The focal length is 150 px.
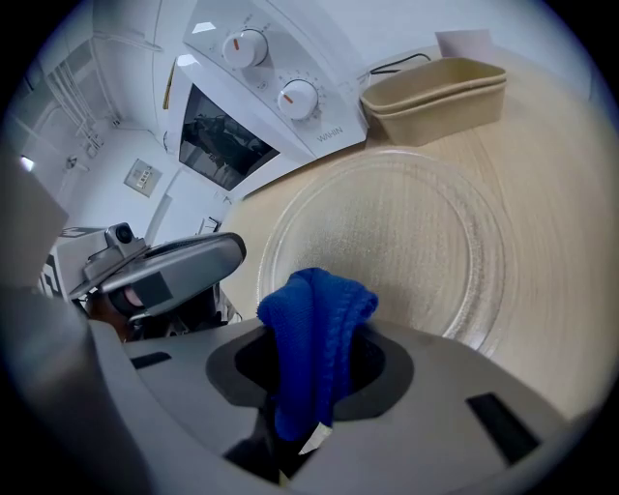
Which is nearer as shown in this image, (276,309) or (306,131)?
(276,309)

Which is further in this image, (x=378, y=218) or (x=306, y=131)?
(x=306, y=131)

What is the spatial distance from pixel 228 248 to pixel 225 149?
0.811 ft

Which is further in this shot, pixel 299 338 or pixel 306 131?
pixel 306 131

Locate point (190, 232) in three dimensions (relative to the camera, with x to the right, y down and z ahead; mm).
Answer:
(-2109, -193, 2089)

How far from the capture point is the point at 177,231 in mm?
1956

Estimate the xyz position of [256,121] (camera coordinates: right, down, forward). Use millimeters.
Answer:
(-65, -144, 136)

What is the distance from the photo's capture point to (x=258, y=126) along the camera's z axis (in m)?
0.143

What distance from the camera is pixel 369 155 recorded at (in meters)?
0.153

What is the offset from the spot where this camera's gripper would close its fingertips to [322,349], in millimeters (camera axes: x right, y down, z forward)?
(13, 7, -34)

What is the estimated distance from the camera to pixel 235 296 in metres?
0.238

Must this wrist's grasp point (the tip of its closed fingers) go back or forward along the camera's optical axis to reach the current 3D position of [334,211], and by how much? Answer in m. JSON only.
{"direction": "forward", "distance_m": 0.054}

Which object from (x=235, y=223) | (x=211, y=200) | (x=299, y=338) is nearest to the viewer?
(x=299, y=338)

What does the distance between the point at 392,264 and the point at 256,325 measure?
0.102 meters

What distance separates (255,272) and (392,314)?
19.7cm

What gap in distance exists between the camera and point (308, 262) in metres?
0.156

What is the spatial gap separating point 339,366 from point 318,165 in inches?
9.90

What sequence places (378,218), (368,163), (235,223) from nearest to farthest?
(378,218), (368,163), (235,223)

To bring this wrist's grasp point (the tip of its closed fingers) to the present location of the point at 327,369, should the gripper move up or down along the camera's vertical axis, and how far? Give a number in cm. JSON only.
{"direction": "down", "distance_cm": 1.9}

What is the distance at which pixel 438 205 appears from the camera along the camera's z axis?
0.300 ft

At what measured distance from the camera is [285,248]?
19.0 centimetres

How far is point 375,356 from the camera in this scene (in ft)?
0.199

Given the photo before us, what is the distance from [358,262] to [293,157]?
178 millimetres

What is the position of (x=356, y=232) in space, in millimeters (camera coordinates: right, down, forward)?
(40, -10, 132)

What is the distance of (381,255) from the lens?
0.109m

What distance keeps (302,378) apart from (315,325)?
33 millimetres

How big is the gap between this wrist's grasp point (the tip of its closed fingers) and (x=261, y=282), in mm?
102
